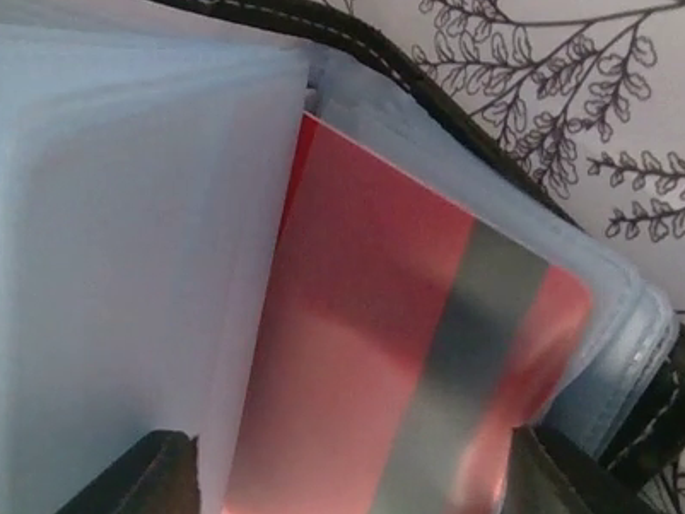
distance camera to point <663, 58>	79 mm
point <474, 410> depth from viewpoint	97 mm
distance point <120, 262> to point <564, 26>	60 mm
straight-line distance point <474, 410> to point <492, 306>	15 mm
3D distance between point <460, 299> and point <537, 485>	24 mm
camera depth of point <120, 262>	86 mm
